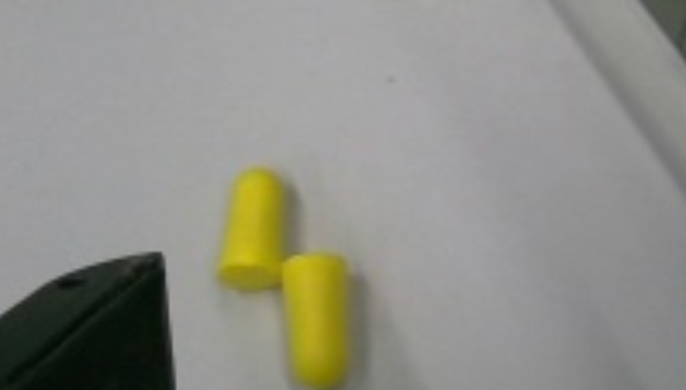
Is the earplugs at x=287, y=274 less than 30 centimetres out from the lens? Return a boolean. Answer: true
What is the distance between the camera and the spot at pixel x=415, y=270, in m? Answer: The depth is 0.15 metres.
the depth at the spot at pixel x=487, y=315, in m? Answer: It's about 0.14 metres away.
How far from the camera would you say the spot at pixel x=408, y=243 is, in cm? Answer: Maybe 15 centimetres.
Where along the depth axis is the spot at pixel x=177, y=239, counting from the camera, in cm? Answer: Around 16 centimetres.
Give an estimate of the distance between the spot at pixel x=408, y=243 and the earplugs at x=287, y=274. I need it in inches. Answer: About 1 inch apart.
